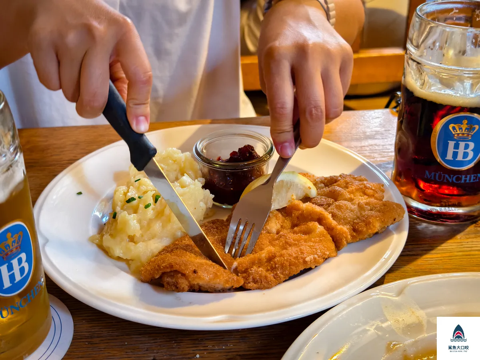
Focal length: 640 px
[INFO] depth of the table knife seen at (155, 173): 483 mm
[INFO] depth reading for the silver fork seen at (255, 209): 542 mm
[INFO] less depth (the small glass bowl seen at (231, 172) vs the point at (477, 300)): the point at (477, 300)
